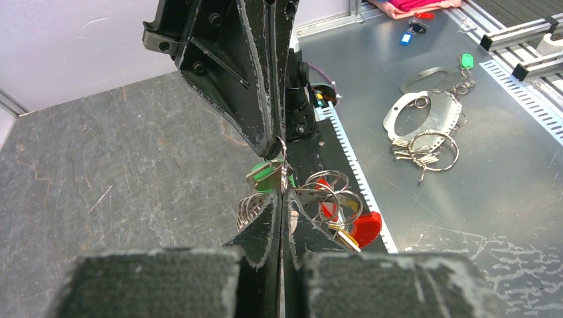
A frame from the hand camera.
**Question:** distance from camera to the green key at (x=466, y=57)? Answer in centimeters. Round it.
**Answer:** 64 cm.

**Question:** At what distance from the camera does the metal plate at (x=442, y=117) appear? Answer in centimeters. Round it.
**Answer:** 55 cm.

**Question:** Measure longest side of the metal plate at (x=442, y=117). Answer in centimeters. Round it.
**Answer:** 15 cm.

